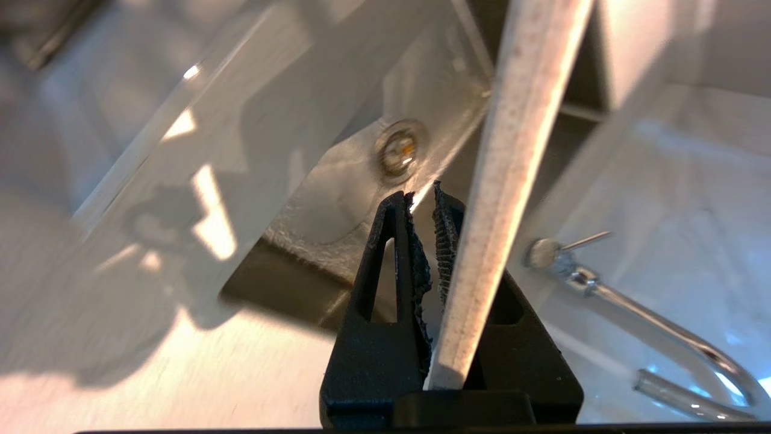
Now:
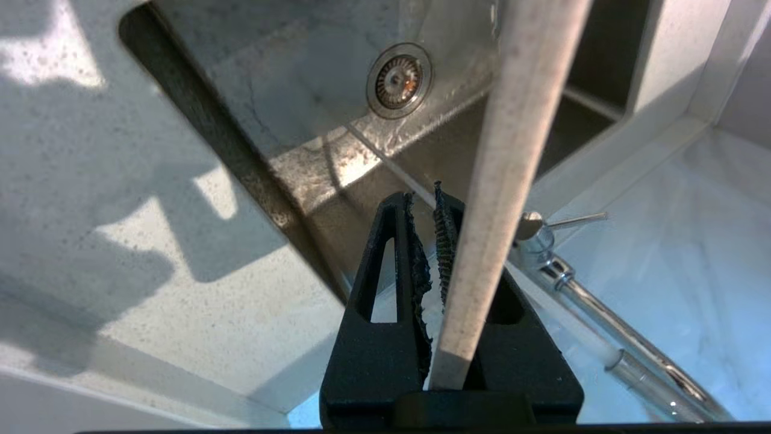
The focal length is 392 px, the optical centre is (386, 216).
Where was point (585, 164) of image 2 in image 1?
[583, 168]
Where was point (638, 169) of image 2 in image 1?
[635, 151]
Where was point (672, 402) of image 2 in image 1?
[694, 405]
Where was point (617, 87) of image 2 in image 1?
[591, 93]
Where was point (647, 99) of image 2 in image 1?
[623, 91]
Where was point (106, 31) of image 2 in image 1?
[213, 304]
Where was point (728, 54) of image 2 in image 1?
[686, 26]
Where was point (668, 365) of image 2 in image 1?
[702, 344]
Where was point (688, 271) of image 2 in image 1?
[704, 240]
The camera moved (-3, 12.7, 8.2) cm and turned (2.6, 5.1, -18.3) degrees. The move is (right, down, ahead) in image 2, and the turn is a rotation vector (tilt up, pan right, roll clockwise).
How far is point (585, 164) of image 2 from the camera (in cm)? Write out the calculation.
Same point in image 1: (583, 168)
Lens distortion: small
Without the rotation = (583, 168) rotated by (-2.6, -5.1, 18.3) degrees = (543, 243)
Shift in y = 243 − 164 = 79 px
Pixels from centre = 243 − 216 = 27 px
Depth = (focal length × move down − pixels from centre × move ahead) / shift = (392 × 12.7 − 27 × 8.2) / 79 = (4978.4 − 221.4) / 79 = 4757 / 79 = 60.2 cm
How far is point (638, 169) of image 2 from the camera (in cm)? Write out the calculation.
Same point in image 1: (635, 151)
Lens distortion: small
Without the rotation = (635, 151) rotated by (-2.6, -5.1, 18.3) degrees = (593, 243)
Shift in y = 243 − 169 = 74 px
Pixels from centre = 243 − 216 = 27 px
Depth = (focal length × move down − pixels from centre × move ahead) / shift = (392 × 12.7 − 27 × 8.2) / 74 = (4978.4 − 221.4) / 74 = 4757 / 74 = 64.3 cm
